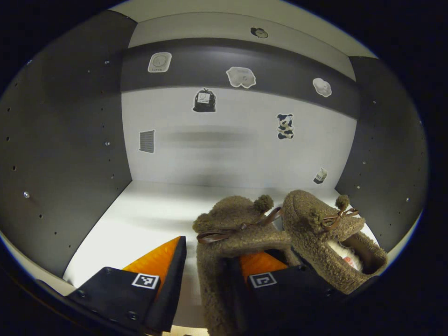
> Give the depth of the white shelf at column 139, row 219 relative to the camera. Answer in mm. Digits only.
175
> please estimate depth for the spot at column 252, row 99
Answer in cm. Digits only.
20.7
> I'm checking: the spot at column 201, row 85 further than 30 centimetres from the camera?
No.
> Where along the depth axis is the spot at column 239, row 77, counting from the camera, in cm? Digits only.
18.9
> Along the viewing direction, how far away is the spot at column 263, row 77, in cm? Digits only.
19.0
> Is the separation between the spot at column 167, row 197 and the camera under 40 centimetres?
Yes.
